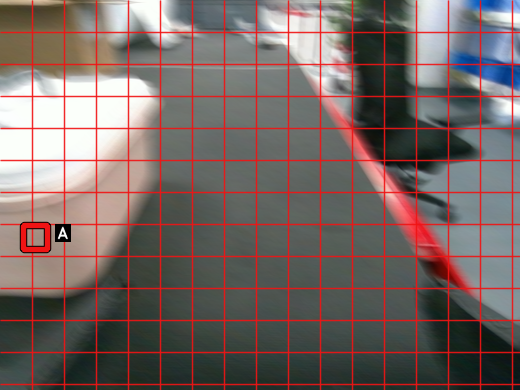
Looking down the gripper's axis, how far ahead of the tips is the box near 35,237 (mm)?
184
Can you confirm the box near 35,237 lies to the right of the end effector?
No.
